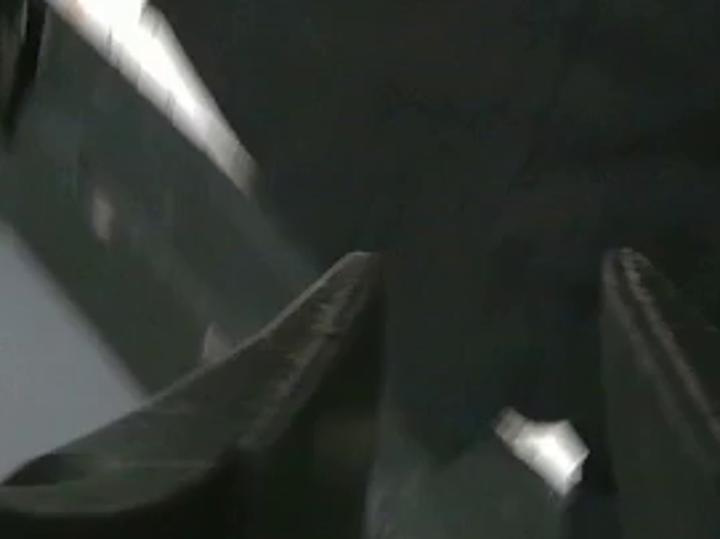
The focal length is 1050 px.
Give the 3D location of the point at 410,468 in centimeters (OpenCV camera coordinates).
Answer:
(1.7, 6.2, 33.8)

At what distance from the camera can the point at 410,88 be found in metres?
0.298

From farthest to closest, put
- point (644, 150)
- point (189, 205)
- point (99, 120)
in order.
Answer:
point (99, 120)
point (189, 205)
point (644, 150)

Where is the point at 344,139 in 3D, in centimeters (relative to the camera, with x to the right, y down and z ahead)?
(-0.4, -4.0, 32.2)

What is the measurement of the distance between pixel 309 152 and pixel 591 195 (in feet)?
0.350

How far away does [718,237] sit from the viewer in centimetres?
23.6

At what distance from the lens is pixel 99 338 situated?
0.454m

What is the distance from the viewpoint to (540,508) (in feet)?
0.995

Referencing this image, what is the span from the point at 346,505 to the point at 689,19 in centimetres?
15.8

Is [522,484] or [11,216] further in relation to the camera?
[11,216]

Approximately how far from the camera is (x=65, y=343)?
18.79 inches

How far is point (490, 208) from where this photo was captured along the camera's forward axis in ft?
0.943

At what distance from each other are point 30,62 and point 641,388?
38.6 centimetres

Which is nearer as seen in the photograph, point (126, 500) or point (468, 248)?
point (126, 500)

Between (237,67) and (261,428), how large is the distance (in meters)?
0.276

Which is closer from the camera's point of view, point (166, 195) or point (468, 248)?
point (468, 248)

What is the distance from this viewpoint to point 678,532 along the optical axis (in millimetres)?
86

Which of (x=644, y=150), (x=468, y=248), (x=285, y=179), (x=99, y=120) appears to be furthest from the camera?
(x=99, y=120)

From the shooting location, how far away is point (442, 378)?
1.042 feet

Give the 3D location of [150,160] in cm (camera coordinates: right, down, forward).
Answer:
(-7.7, -4.1, 40.0)

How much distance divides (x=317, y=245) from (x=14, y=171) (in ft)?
0.625

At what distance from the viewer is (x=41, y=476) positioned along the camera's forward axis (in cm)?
7.4

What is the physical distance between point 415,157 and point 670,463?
0.219 metres
